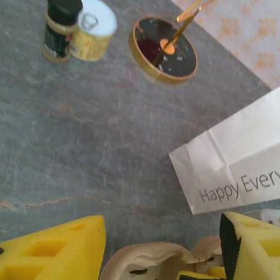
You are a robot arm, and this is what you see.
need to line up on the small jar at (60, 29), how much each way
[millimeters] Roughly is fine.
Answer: left 133 mm, then up 73 mm
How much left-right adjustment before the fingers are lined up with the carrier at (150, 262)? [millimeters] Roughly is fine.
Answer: left 11 mm
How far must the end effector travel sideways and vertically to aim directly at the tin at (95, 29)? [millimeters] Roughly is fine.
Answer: left 100 mm, then up 73 mm
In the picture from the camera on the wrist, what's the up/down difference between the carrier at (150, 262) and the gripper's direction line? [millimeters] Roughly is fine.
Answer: down 141 mm
